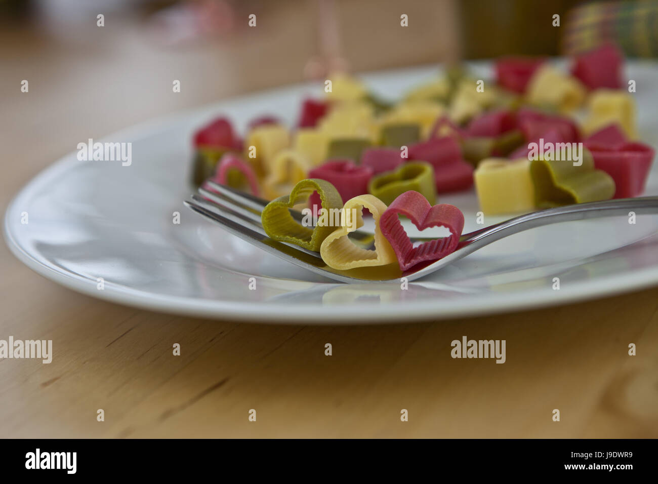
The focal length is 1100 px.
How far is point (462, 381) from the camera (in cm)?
24.5
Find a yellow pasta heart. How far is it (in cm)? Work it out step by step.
Location: (347, 248)
Endpoints: (344, 269), (374, 196)
Apparent size = sqrt((374 - 344)^2 + (269 - 196)^2) = 79 px
True size ≈ 1.9 cm
Depth = focal length * true size / apparent size = 1100 * 1.9 / 79 = 26.5 cm
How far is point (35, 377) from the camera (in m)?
0.263
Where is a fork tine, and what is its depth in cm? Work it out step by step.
Location: (256, 236)
Endpoints: (184, 201), (323, 269)
Apparent size = sqrt((323 - 184)^2 + (269 - 201)^2) = 155 px
True size ≈ 3.9 cm
Depth = focal length * true size / apparent size = 1100 * 3.9 / 155 = 27.7 cm
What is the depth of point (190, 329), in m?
0.274
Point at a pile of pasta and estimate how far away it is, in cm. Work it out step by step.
Location: (434, 153)
Endpoints: (197, 183), (635, 127)
Apparent size = sqrt((635 - 197)^2 + (183 - 127)^2) = 442 px
True size ≈ 14.4 cm
Depth = focal length * true size / apparent size = 1100 * 14.4 / 442 = 35.8 cm
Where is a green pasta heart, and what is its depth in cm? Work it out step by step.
Location: (569, 182)
Endpoints: (532, 181), (614, 183)
Apparent size = sqrt((614 - 532)^2 + (183 - 181)^2) = 82 px
True size ≈ 2.3 cm
Depth = focal length * true size / apparent size = 1100 * 2.3 / 82 = 30.9 cm
